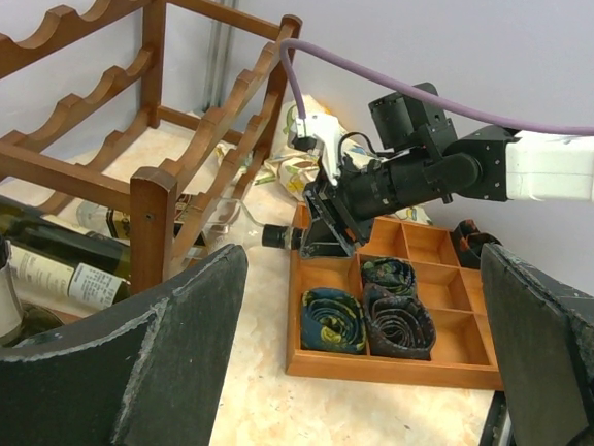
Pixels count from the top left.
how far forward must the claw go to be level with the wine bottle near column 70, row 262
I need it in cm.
Approx. 16.5 centimeters.

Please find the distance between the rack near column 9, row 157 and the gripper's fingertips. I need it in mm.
317 millimeters.

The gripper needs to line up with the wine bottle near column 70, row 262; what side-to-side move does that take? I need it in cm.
About 30.6 centimeters to the left.

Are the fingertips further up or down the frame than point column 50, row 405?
The fingertips are further up in the frame.

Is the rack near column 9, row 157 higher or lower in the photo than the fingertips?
In the photo, the rack near column 9, row 157 appears higher than the fingertips.

